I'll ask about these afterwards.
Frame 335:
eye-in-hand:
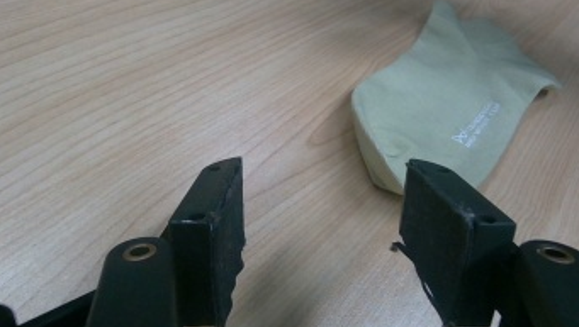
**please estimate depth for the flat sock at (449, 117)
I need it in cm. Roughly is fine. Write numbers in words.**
twenty centimetres

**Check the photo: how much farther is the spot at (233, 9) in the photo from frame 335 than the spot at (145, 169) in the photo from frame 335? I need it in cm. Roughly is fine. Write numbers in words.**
seven centimetres

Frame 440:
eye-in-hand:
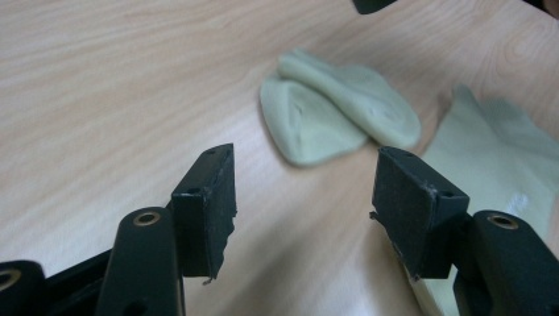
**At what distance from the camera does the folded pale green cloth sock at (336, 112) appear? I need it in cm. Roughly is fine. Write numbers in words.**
nineteen centimetres

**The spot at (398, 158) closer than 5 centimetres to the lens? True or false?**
false

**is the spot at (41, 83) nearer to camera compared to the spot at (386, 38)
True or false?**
true

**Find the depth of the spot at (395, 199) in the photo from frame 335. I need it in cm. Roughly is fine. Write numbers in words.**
sixteen centimetres

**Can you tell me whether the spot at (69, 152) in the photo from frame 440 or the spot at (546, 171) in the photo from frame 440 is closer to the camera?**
the spot at (69, 152) in the photo from frame 440

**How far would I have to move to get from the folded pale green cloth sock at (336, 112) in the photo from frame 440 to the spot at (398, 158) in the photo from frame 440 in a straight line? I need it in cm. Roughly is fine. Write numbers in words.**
eleven centimetres

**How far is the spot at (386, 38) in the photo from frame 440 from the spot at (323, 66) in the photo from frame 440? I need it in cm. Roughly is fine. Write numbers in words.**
nine centimetres

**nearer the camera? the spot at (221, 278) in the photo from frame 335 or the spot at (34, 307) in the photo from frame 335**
the spot at (221, 278) in the photo from frame 335

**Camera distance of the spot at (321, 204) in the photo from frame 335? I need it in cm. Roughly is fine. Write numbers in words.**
fifteen centimetres

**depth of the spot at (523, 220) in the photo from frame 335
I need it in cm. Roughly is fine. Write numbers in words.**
seventeen centimetres

